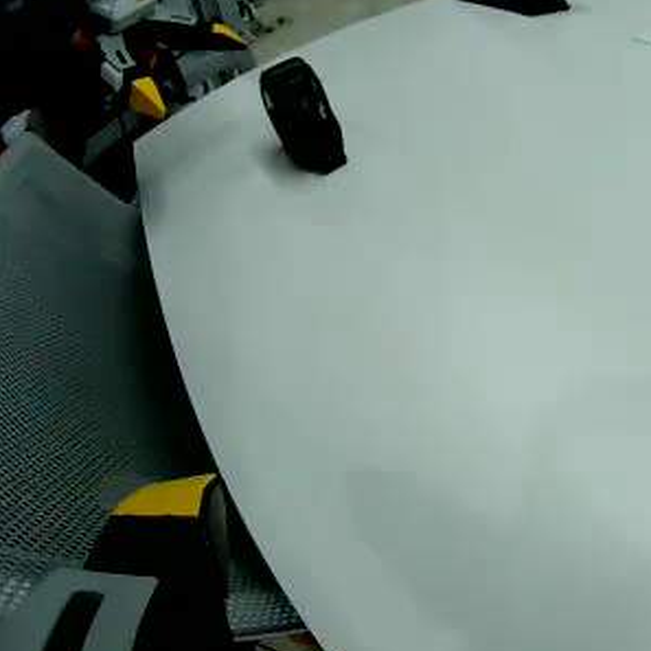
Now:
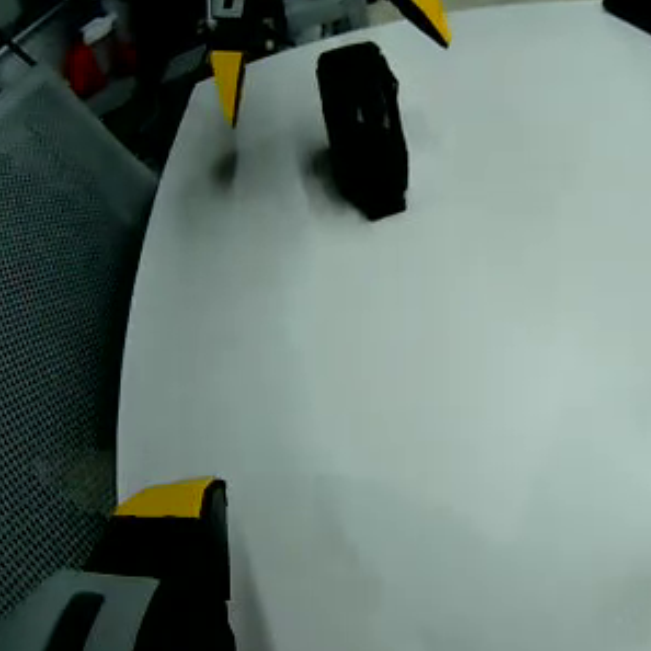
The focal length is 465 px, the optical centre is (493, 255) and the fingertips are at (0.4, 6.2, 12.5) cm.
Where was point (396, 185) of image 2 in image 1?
[337, 153]
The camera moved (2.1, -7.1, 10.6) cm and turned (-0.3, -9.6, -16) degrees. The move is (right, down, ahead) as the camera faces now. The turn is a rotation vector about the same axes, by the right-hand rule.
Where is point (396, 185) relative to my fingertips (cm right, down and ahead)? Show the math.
Match in image 1: (337, 153)
Lens distortion: too large to triangulate
Depth by eye ≈ 27.2 cm
Right of the camera ≈ -5.8 cm
Down from the camera ≈ -4.2 cm
Offset = (right, down, depth) − fingertips = (-5.8, -4.2, 27.2) − (0.4, 6.2, 12.5) = (-6.2, -10.4, 14.7) cm
If I closed now, would that point be between the fingertips? no
